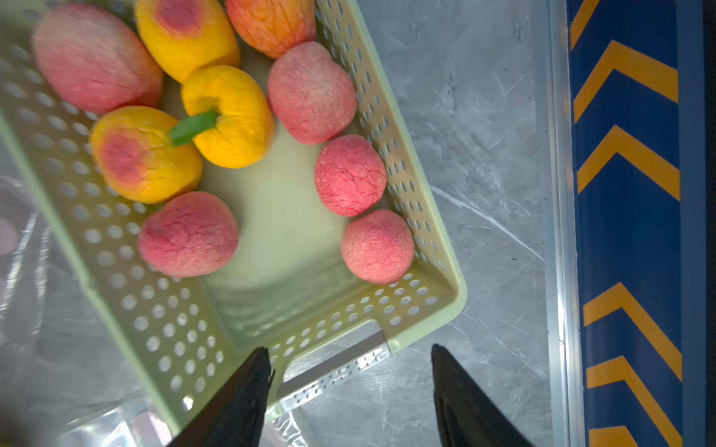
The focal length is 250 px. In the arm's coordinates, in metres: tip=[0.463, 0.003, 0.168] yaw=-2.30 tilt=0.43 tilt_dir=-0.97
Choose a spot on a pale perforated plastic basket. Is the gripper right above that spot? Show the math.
Pale perforated plastic basket: at (284, 300)
Going straight down, the gripper lands at: (334, 267)
Error right in the picture ≈ -0.047 m
Error up in the picture ≈ -0.029 m
Picture right, in the arm's axes = (cos(yaw), sin(yaw)) = (cos(-2.30), sin(-2.30)) = (-0.666, -0.746)
Picture up, in the arm's axes = (-sin(yaw), cos(yaw)) = (0.746, -0.666)
Move = error right * picture right + error up * picture up = -0.047 * (-0.666, -0.746) + (-0.029) * (0.746, -0.666) = (0.010, 0.054) m
New position = tip + move = (0.463, 0.003) + (0.010, 0.054) = (0.473, 0.057) m
Distance to move = sqrt(0.010^2 + 0.054^2) = 0.055 m
Lined up (within 0.02 m)? 0.055 >= 0.02, so no
